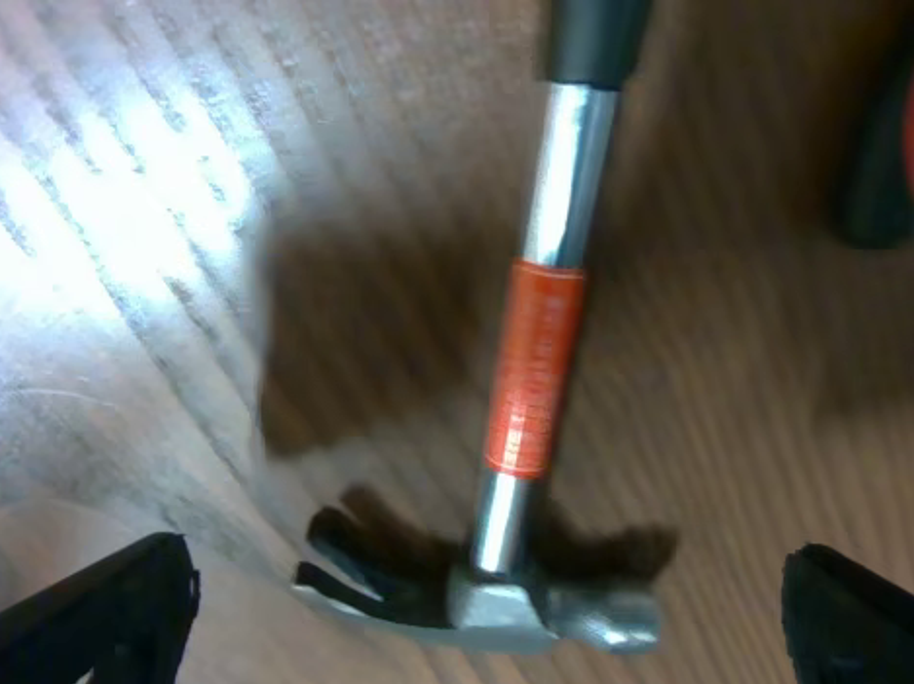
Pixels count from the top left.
the handle at (591, 38) depth along approach from the fingertips (metres):
0.02
the handle at (591, 38) left/right of gripper:
right
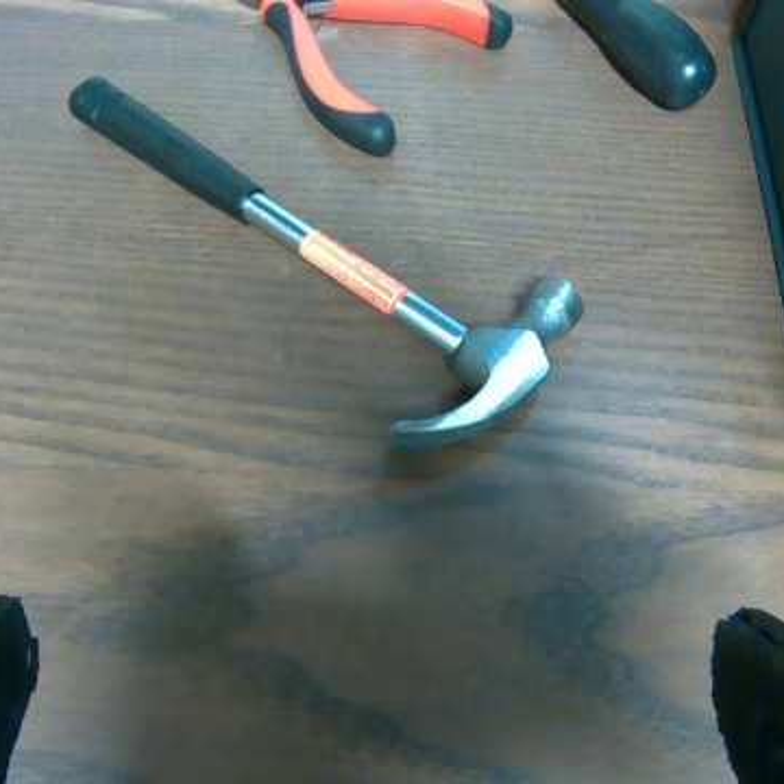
the handle at (107, 109) depth along approach from the fingertips (metres):
0.18
the hammer left/right of gripper:
right
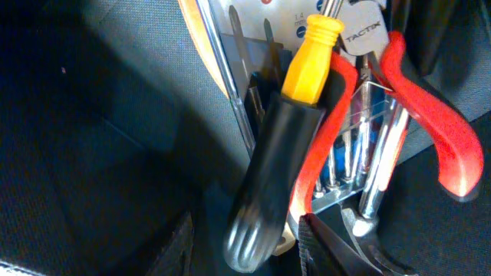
the handle at (442, 121) left/right of gripper:
right
